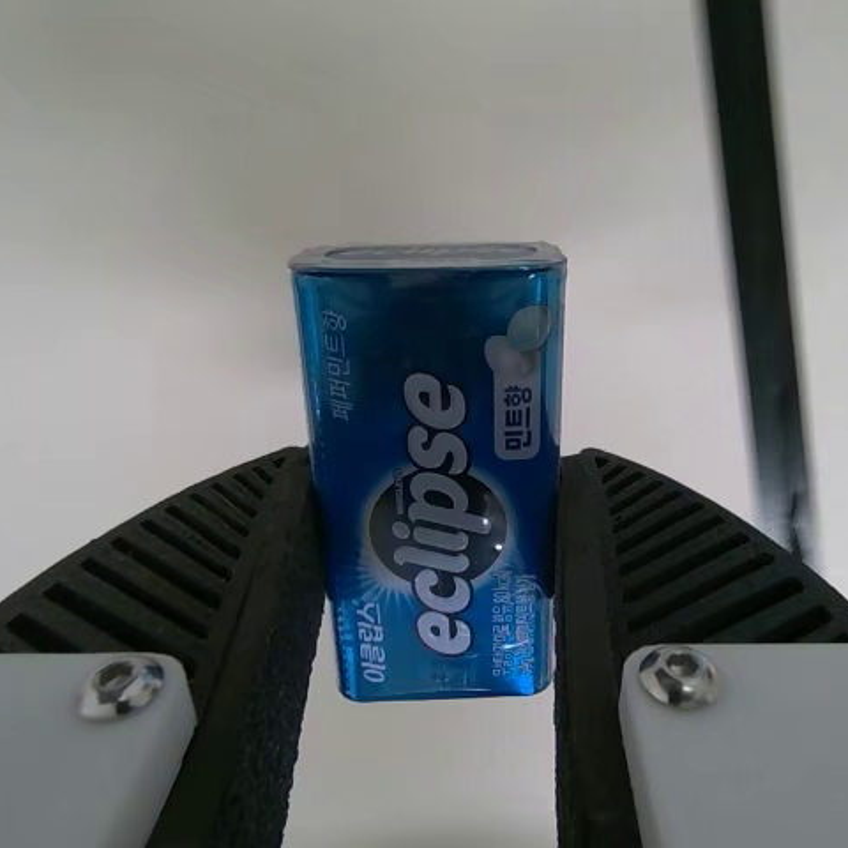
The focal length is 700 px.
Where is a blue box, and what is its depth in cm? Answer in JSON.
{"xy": [430, 340], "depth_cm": 9.5}
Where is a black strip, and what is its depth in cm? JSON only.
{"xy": [735, 34], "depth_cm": 17.9}
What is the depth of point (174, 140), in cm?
18.2
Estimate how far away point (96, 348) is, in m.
0.194
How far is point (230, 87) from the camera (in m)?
0.179
